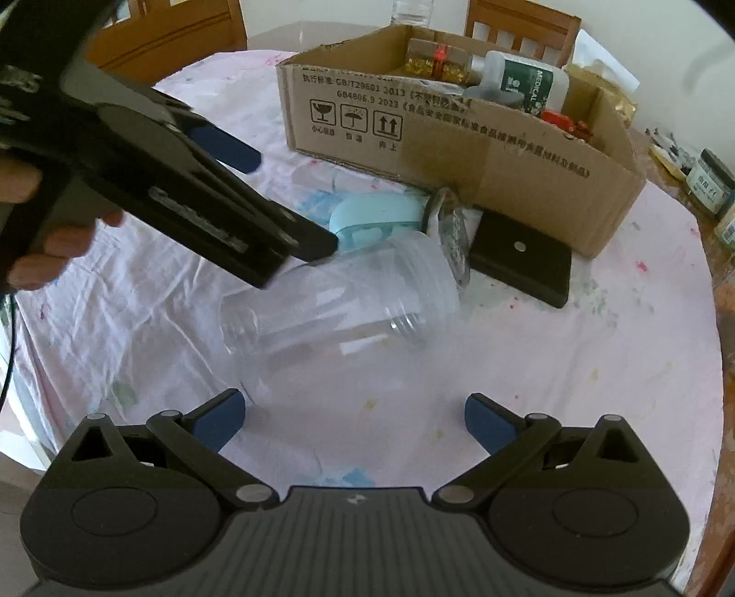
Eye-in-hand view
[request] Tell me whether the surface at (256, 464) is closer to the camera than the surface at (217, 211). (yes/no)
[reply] no
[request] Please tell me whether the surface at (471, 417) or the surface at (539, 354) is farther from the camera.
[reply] the surface at (539, 354)
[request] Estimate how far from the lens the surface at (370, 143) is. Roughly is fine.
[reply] 21 centimetres
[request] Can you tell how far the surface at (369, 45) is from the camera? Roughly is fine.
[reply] 26 centimetres
